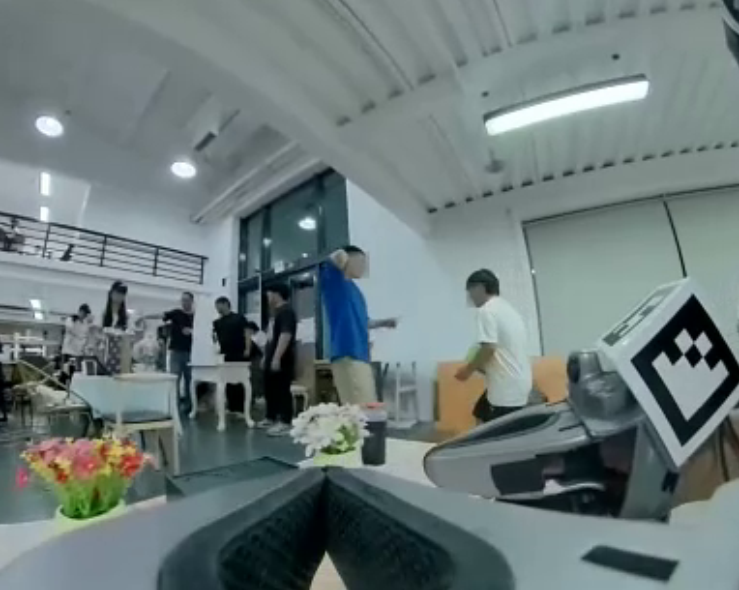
how far away is the point at (250, 142) from the camera in this shot
[meters] Roughly is fine.
Answer:
5.2
Need the camera-distance difference: the point at (558, 165) minus the point at (494, 93). [meters] Roughly is fine.
Answer:
0.9
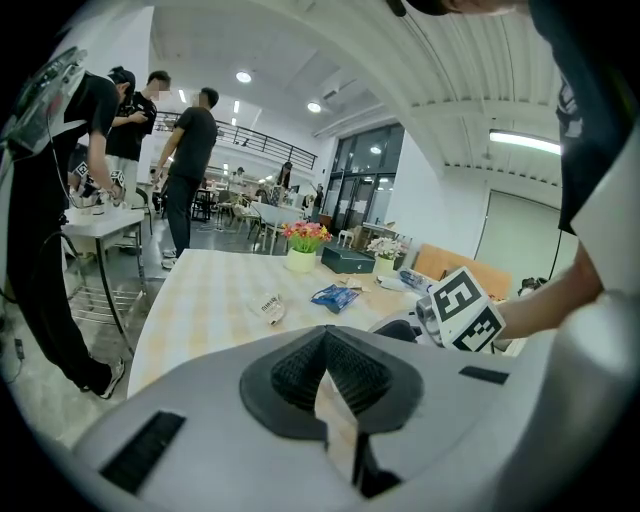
how far away is the point at (259, 251) from the camera in this shot
[meters] Roughly is fine.
Answer:
2.1
Need the camera-distance difference: the point at (356, 132) minus the point at (449, 162). [meters] Roughly is fine.
Answer:
2.7
